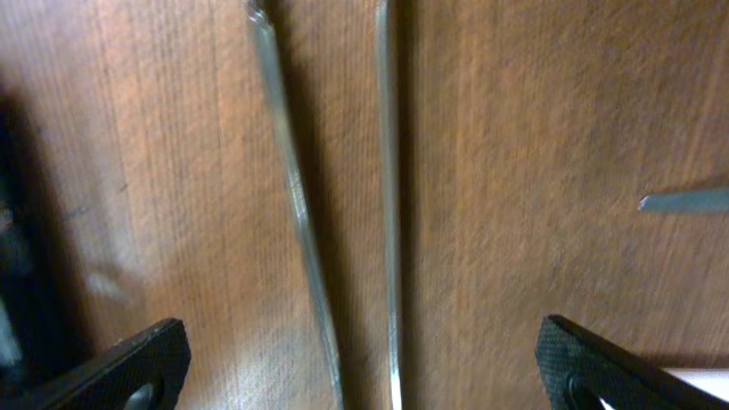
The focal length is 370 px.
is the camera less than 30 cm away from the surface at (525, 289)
yes
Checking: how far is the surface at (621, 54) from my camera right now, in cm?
~11.0 cm
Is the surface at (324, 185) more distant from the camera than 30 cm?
no
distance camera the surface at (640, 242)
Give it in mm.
~130 mm
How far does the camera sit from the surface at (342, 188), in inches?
~4.9 in
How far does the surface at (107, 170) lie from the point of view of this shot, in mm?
~121 mm
